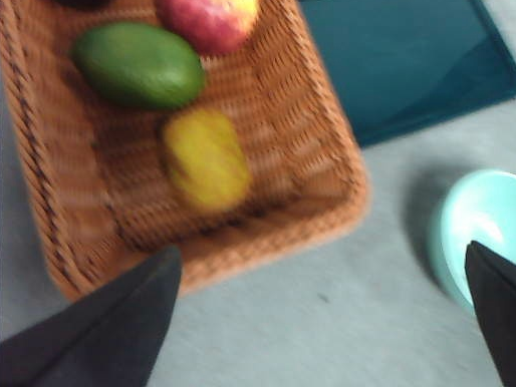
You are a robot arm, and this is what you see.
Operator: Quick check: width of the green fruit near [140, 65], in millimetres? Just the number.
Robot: 56
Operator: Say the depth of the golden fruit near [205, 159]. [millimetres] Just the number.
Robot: 290
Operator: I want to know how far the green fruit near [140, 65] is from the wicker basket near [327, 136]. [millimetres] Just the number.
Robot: 133
